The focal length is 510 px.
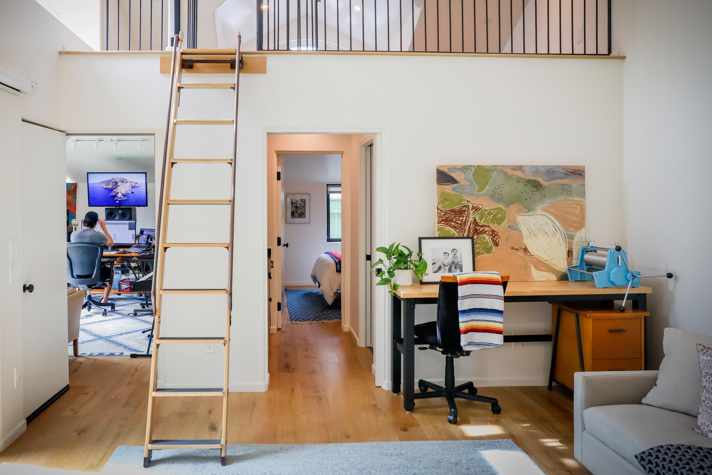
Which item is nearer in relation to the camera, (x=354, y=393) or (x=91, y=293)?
(x=354, y=393)

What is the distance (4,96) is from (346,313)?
3892 millimetres

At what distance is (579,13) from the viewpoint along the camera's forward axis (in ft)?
15.2

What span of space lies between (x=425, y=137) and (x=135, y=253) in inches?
198

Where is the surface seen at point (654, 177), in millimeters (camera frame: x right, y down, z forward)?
(2104, -425, 3625)

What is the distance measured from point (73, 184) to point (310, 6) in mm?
4863

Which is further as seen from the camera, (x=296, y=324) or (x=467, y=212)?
(x=296, y=324)

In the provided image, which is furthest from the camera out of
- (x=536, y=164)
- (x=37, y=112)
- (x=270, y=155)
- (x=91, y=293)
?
(x=91, y=293)

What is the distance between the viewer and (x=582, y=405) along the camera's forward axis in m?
2.55

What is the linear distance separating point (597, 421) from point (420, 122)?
2.32 m

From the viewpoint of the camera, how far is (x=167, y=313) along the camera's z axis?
12.1 ft

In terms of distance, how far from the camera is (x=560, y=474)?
2.57m

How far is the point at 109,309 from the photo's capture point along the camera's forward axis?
6961 mm

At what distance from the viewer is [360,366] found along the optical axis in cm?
443

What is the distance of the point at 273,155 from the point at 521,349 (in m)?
3.13

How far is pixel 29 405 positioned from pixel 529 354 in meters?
3.47

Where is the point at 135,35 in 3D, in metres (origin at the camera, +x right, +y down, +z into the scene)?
(-2.31, -2.10, 5.36)

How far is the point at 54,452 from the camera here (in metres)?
2.81

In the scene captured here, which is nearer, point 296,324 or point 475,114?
point 475,114

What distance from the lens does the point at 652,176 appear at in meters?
3.64

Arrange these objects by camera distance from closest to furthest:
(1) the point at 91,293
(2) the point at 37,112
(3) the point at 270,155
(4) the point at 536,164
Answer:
1. (2) the point at 37,112
2. (4) the point at 536,164
3. (3) the point at 270,155
4. (1) the point at 91,293

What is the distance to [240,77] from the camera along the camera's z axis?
3717mm

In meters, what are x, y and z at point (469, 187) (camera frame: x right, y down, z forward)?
(0.85, -0.37, 3.82)
